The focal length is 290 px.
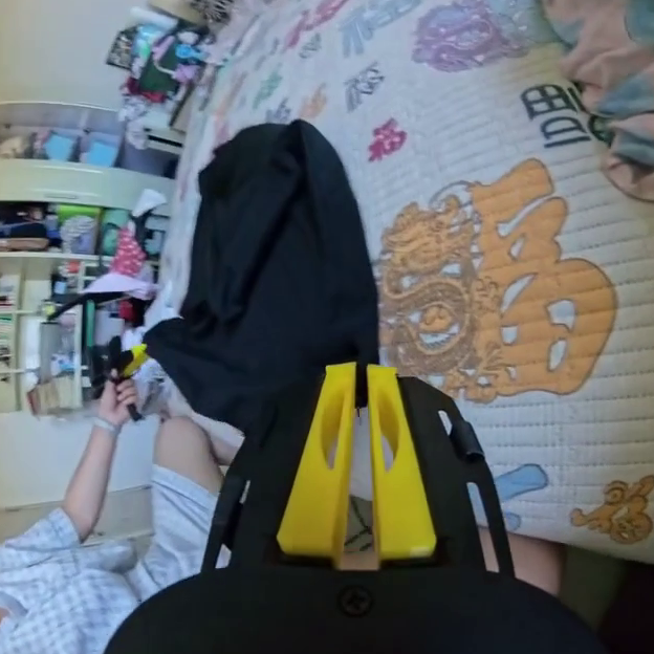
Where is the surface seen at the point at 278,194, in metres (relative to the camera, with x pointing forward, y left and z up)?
(0.380, 0.067, 0.178)

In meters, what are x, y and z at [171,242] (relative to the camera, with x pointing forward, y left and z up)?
(0.942, 0.536, 0.302)

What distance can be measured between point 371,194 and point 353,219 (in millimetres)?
31

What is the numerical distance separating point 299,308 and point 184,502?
1.708ft

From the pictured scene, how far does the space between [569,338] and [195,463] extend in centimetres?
75.9

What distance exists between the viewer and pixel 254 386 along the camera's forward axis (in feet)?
1.352

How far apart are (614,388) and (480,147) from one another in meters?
0.202

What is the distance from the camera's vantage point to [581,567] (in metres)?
0.112

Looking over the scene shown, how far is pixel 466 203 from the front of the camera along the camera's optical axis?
203mm

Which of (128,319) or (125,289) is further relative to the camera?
(128,319)

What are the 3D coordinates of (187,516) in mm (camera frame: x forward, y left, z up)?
(500, 308, -378)

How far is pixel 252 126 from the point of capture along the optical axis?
0.476 m

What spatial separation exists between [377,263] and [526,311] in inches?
5.40

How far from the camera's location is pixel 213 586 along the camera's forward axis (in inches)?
1.59

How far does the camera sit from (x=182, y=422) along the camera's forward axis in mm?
728

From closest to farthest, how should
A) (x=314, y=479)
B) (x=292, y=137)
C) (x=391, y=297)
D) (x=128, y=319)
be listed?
(x=314, y=479) → (x=391, y=297) → (x=292, y=137) → (x=128, y=319)

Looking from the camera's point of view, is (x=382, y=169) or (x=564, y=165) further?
(x=382, y=169)

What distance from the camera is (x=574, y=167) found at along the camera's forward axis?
0.145 m

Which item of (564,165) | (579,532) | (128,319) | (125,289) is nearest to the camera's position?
(579,532)

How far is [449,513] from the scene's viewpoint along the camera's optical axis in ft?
0.182

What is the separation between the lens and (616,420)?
4.47 inches

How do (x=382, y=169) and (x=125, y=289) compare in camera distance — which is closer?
(x=382, y=169)

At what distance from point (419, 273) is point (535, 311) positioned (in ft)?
0.313
